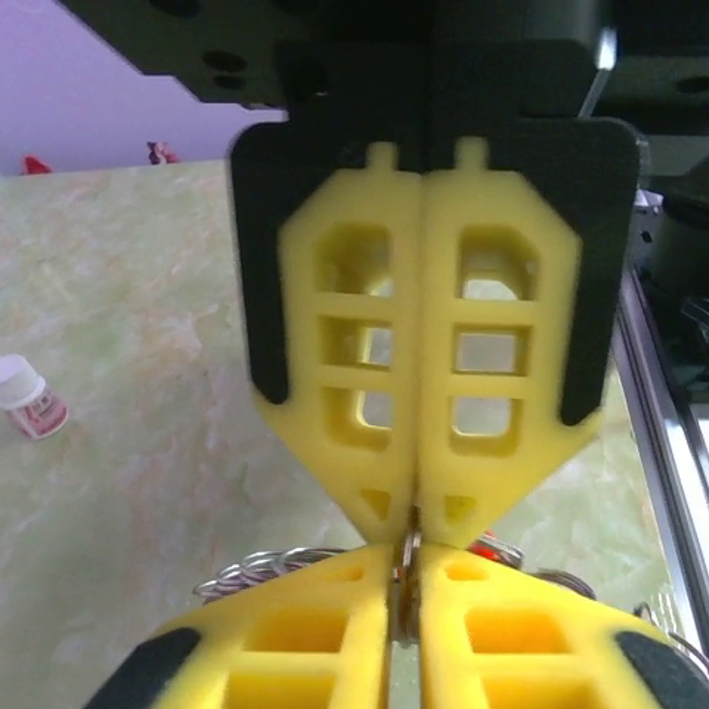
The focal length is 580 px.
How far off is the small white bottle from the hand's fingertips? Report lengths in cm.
33.8
